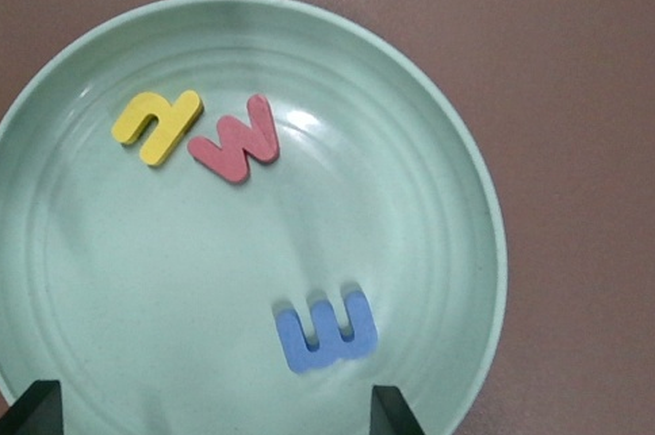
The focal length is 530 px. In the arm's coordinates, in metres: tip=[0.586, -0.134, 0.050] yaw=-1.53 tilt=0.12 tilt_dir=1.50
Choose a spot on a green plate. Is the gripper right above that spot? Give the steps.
Green plate: pixel (84, 328)
Where the gripper would land: (239, 355)
Error right in the picture: about -0.066 m
Error up in the picture: about 0.011 m
Picture right, in the arm's axes = (cos(yaw), sin(yaw)) = (cos(-1.53), sin(-1.53)) = (0.041, -0.999)
Picture up, in the arm's axes = (-sin(yaw), cos(yaw)) = (0.999, 0.041)
Move = error right * picture right + error up * picture up = -0.066 * (0.041, -0.999) + 0.011 * (0.999, 0.041) = (0.008, 0.066) m
Target = tip + move = (0.586, -0.134) + (0.008, 0.066) = (0.594, -0.068) m
Distance to move = sqrt(0.008^2 + 0.066^2) = 0.066 m
Lined up (within 0.02 m)? 0.066 >= 0.02, so no
